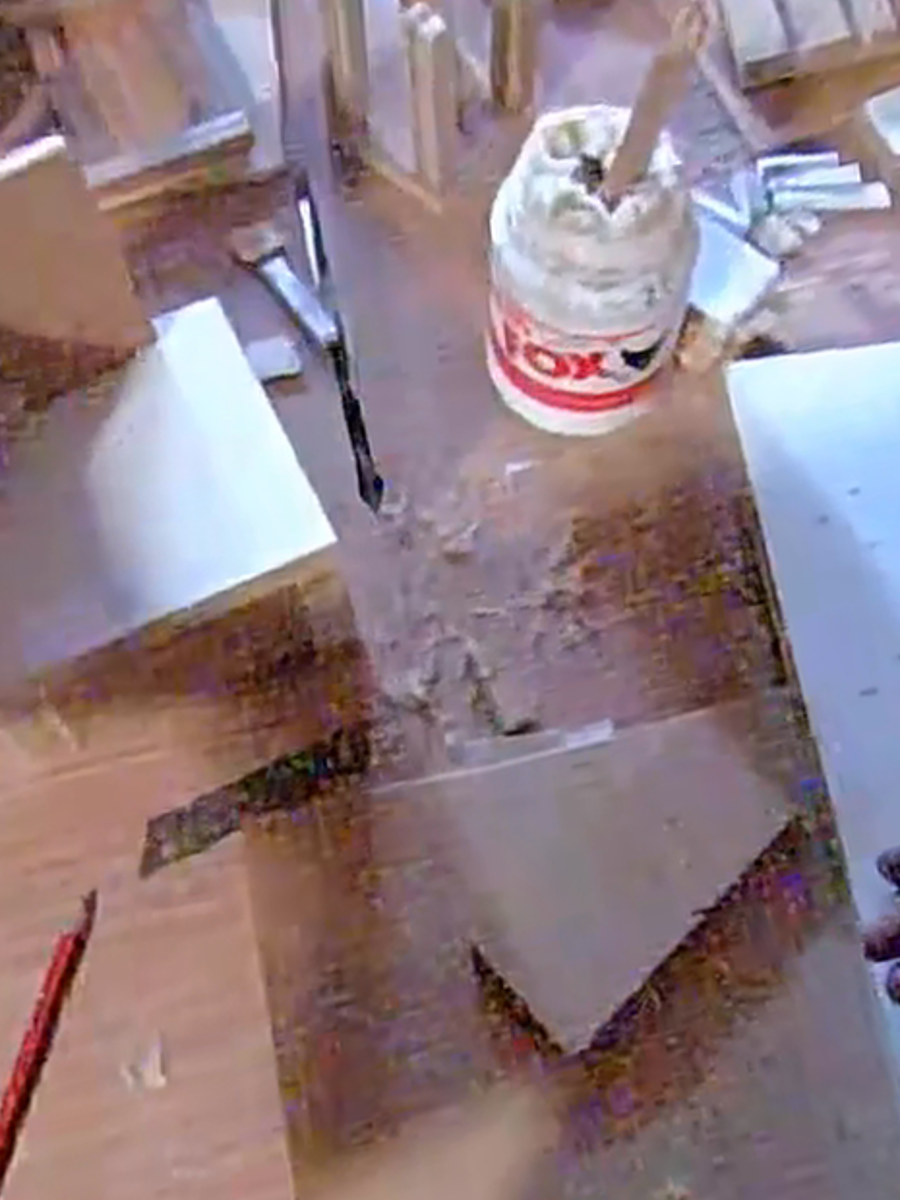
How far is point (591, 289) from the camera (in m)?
0.549
